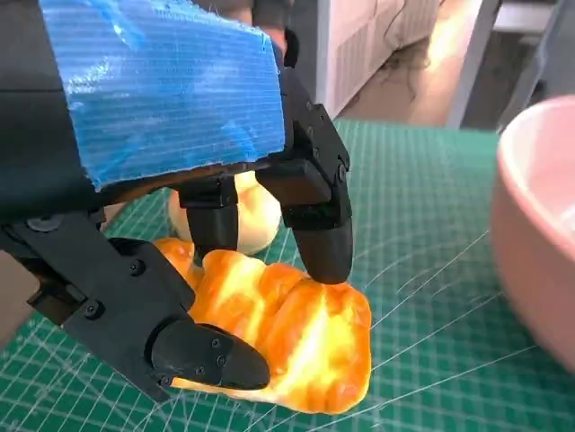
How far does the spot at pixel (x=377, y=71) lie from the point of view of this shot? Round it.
Roughly 2.49 m from the viewpoint.

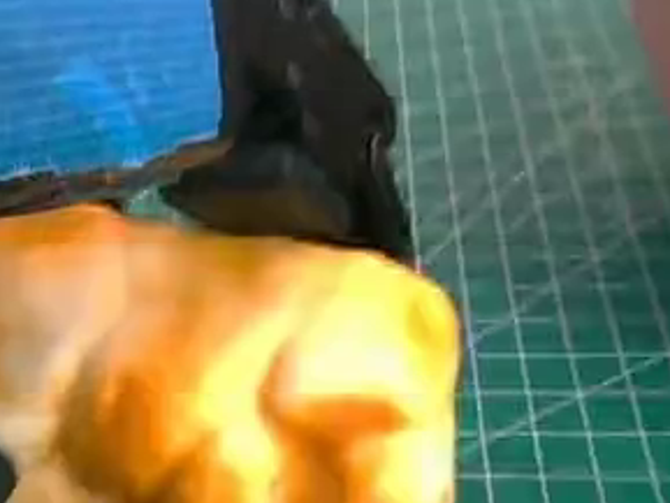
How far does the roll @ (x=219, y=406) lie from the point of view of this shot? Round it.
Roughly 0.12 m from the viewpoint.

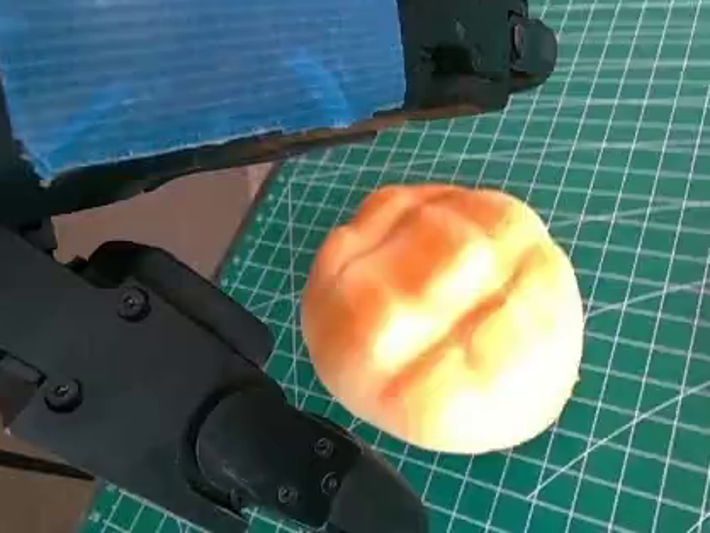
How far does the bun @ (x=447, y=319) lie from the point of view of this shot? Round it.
Roughly 0.16 m from the viewpoint.

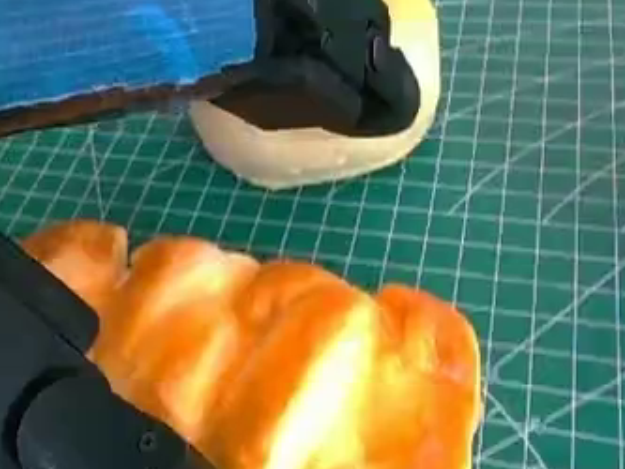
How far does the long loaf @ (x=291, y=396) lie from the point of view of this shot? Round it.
Roughly 0.13 m from the viewpoint.

